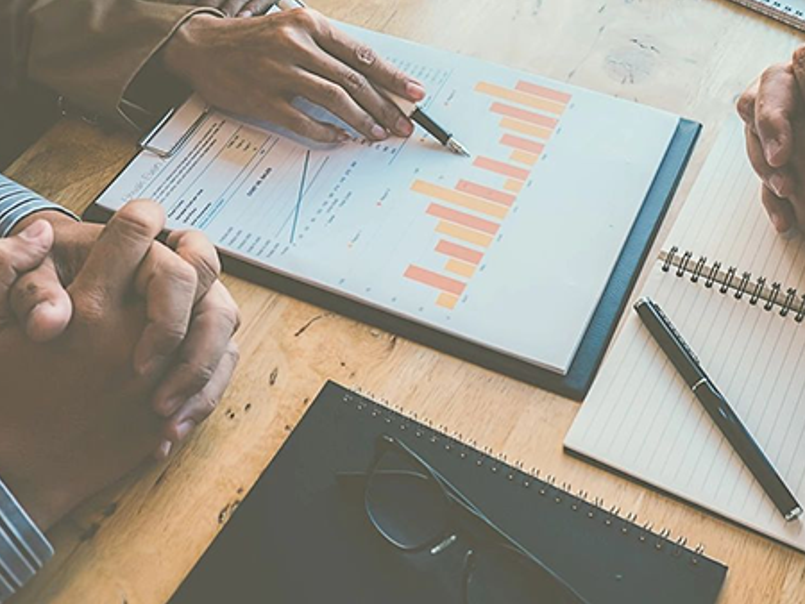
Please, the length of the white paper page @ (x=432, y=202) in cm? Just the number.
29.5

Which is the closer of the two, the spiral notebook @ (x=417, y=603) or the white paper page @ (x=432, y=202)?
spiral notebook

